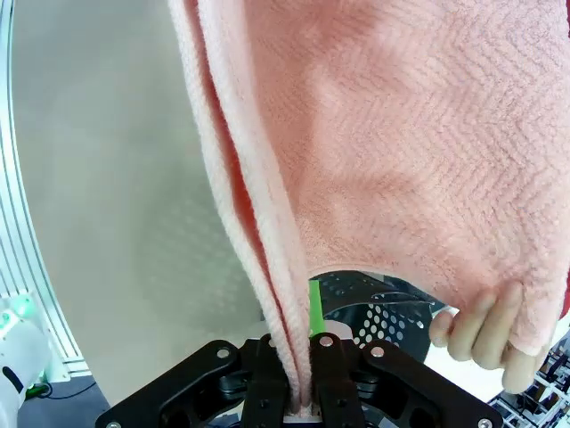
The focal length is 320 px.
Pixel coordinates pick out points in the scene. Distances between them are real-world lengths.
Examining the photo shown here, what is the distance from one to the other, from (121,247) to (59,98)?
256 millimetres

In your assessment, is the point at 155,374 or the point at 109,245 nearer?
the point at 109,245

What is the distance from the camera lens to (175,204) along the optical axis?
471 mm

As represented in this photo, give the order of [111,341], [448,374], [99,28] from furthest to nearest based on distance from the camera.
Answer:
[448,374] → [111,341] → [99,28]

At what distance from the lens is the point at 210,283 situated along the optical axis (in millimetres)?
515

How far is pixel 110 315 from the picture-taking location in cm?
47.4

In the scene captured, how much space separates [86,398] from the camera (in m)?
1.474

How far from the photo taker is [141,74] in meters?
0.412

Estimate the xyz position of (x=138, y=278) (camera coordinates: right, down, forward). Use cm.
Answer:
(-23.8, 9.5, 47.7)

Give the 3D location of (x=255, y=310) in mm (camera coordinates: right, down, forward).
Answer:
(-55, 160, 550)

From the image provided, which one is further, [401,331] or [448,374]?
[448,374]

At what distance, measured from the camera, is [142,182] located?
449 millimetres

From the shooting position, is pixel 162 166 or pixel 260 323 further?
pixel 260 323

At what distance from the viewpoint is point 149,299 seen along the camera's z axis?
489 millimetres

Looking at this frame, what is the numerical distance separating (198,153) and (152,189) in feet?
0.287

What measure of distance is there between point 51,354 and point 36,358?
0.212 feet

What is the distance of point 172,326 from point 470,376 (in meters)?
0.930

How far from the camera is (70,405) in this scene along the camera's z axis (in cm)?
144.4

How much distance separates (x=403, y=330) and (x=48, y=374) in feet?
2.642

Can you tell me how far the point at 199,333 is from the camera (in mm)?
528

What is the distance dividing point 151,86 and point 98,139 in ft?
0.367

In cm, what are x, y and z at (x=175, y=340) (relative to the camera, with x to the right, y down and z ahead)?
(-19.4, 21.2, 51.8)

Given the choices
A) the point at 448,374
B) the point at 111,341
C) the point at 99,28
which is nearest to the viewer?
the point at 99,28
